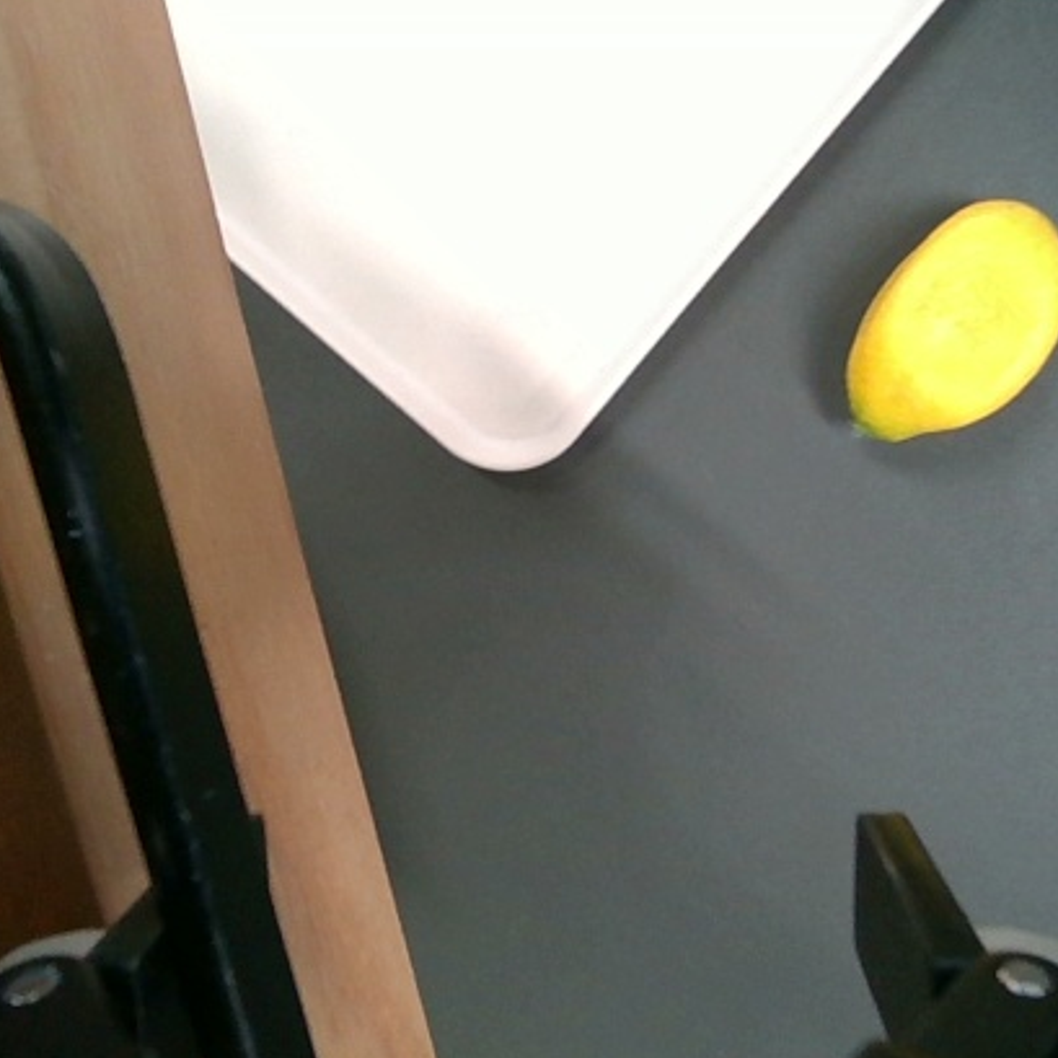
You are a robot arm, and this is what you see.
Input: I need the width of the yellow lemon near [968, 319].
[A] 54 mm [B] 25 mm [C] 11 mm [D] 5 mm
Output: [A] 54 mm
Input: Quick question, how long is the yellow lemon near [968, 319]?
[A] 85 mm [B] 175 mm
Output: [A] 85 mm
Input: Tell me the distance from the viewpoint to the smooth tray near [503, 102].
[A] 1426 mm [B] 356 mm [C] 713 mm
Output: [B] 356 mm
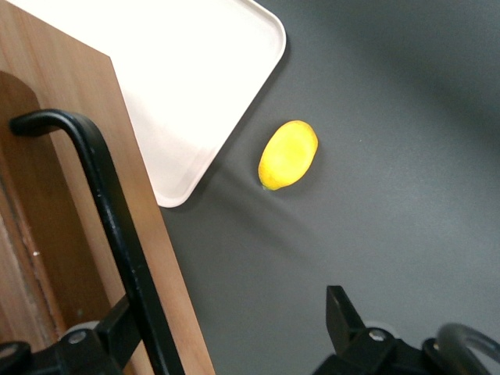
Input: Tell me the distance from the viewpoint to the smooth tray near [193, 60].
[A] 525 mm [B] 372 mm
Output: [B] 372 mm
